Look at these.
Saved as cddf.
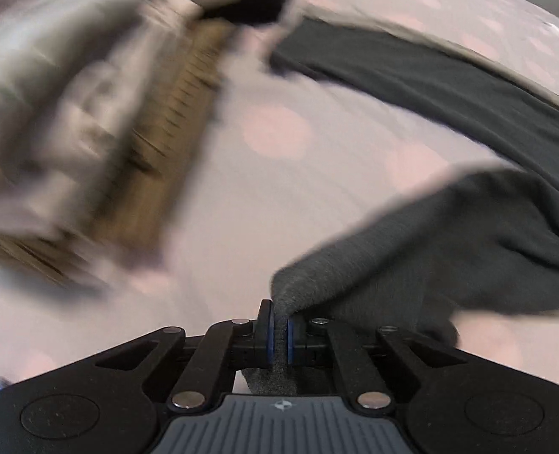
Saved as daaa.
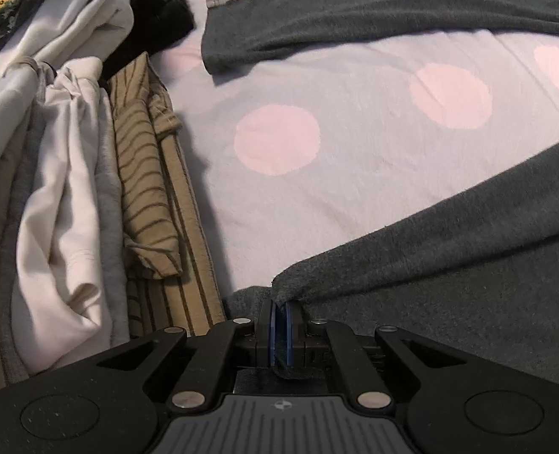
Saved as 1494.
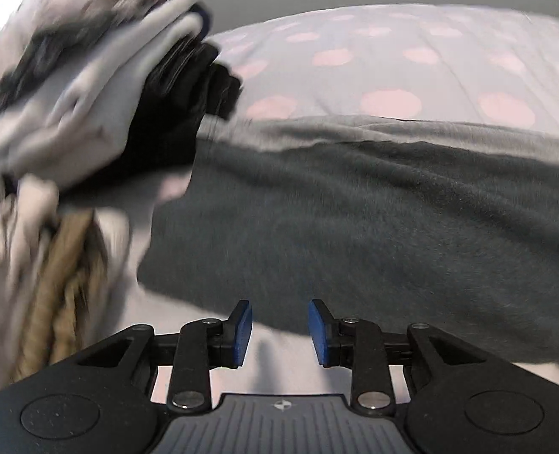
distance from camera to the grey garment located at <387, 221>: 8.9 inches
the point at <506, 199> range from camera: 7.9 inches
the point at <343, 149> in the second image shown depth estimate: 8.7 inches
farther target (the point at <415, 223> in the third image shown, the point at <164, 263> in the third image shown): The point at <164, 263> in the third image shown
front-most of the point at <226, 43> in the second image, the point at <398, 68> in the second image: The point at <398, 68> in the second image
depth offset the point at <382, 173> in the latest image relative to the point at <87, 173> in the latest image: -2.4 inches
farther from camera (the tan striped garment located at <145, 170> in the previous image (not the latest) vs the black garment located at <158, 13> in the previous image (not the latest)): The black garment
